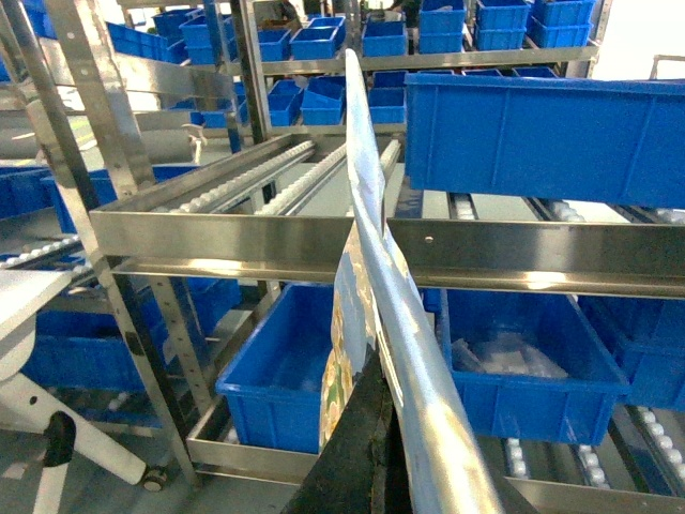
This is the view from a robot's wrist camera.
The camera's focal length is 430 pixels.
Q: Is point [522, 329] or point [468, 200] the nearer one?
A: Point [468, 200], by the look of it.
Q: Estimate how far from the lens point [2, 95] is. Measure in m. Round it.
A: 0.65 metres or so.
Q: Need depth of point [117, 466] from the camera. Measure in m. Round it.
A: I'd estimate 1.08 metres.
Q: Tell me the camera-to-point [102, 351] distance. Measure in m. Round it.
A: Roughly 1.14 metres from the viewpoint.
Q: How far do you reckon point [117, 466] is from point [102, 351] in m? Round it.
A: My estimate is 0.29 metres.
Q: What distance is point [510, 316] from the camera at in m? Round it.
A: Its depth is about 1.22 metres.
